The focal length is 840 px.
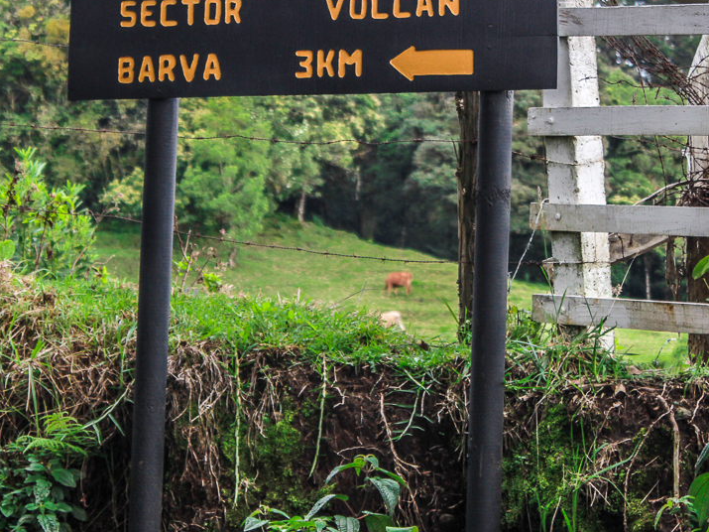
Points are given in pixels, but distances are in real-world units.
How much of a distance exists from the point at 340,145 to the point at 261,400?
27.3 metres

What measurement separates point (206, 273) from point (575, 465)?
7.77ft

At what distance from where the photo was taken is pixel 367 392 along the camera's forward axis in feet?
10.1

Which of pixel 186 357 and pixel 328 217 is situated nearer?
pixel 186 357

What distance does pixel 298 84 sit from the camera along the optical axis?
2.62m

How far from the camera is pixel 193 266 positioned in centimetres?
462

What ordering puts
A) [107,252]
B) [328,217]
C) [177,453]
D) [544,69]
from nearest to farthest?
[544,69] → [177,453] → [107,252] → [328,217]

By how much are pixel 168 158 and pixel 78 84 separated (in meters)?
0.37

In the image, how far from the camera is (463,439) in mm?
2962

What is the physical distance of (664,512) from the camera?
2.59 meters

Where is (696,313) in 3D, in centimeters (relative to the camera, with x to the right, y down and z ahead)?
(118, 16, 293)

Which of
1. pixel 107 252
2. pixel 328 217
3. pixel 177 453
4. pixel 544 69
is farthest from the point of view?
pixel 328 217

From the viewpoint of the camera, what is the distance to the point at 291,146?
31.7 meters

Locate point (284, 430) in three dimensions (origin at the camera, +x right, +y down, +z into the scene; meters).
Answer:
(-0.25, 0.58, 3.00)

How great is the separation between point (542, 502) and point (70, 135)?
1140 inches

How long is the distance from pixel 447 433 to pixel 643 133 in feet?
4.08

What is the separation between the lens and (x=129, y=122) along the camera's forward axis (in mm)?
27594

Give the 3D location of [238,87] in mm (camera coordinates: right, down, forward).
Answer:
(-367, -563, 2641)

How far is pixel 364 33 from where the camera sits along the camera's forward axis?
8.45 ft

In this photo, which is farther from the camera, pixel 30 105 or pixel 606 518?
pixel 30 105

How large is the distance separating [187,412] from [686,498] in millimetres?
1674

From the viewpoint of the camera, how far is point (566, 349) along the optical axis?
303 cm
